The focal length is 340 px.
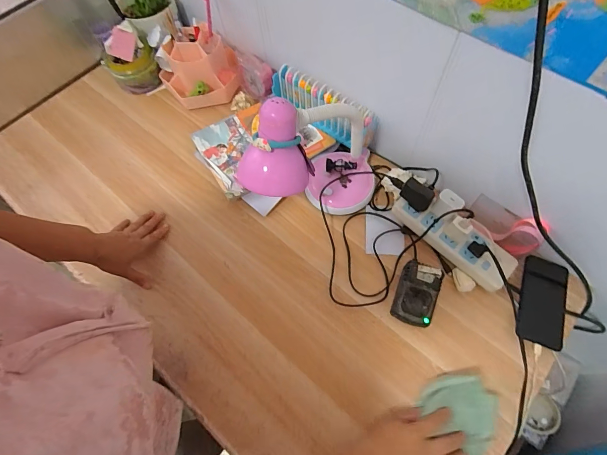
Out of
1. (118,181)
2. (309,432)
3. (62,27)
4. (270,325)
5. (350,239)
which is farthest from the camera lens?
(62,27)

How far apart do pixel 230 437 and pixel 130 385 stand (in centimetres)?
30.9

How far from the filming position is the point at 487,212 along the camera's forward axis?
2.017ft

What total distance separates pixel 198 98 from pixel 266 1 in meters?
0.287

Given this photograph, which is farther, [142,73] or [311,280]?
[142,73]

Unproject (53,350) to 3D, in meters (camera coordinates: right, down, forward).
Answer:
(-0.189, 0.093, 0.263)

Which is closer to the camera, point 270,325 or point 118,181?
point 270,325

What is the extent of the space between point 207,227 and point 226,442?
37.7cm

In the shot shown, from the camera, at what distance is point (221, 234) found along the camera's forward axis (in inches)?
26.85

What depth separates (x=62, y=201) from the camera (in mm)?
746

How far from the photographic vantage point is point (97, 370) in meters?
0.276

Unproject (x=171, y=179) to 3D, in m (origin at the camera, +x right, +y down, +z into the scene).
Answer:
(-0.286, -0.104, 0.748)

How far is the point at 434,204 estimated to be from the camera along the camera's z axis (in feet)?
2.036

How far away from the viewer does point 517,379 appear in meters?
0.535

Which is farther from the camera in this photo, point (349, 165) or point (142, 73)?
point (142, 73)

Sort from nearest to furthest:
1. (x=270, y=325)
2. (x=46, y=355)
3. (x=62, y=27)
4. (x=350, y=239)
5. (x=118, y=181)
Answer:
(x=46, y=355)
(x=270, y=325)
(x=350, y=239)
(x=118, y=181)
(x=62, y=27)

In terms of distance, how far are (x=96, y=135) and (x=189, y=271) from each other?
430mm

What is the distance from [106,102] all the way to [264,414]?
799 mm

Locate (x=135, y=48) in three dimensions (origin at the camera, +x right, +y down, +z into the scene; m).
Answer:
(-0.390, -0.419, 0.808)

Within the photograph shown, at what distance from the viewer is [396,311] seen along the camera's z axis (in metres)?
0.578

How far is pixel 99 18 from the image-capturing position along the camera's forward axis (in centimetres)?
86.6

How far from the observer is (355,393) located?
0.547 metres

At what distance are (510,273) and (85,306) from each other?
2.033ft
